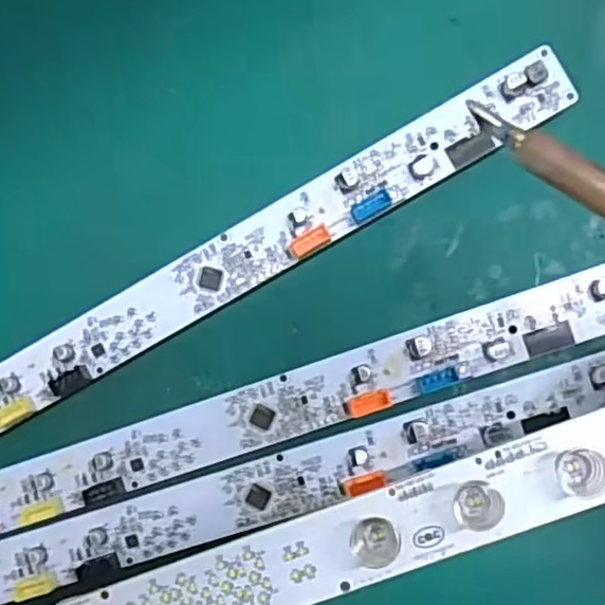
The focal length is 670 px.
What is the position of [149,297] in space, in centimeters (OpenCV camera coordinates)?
(-5.2, -0.1, 22.9)

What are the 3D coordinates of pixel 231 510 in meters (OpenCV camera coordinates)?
(-0.024, 0.069, 0.216)

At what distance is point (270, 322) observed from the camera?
0.758 ft

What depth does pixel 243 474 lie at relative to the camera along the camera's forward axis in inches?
8.56

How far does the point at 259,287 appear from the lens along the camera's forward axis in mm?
229

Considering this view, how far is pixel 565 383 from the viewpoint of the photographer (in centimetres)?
21.4

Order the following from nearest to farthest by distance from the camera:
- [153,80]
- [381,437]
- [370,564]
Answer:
[370,564]
[381,437]
[153,80]

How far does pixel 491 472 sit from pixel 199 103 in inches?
15.11

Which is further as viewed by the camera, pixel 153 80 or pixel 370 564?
pixel 153 80

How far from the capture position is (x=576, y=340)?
216 millimetres

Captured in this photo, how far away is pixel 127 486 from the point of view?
220 millimetres

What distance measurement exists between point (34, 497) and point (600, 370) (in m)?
0.192

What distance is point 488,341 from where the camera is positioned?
21.8cm

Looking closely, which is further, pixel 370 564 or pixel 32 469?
pixel 32 469

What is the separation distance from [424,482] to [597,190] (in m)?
0.077

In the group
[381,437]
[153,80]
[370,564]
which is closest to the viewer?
[370,564]

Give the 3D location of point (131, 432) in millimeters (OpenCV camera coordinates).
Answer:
(-59, 44, 223)

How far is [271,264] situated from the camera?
22.8cm

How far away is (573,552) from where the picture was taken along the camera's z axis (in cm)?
21.9

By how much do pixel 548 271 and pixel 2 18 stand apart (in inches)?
13.35

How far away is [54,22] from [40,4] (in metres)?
0.013

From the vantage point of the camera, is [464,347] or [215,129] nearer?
[464,347]

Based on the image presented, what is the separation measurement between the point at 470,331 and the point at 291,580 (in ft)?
0.329
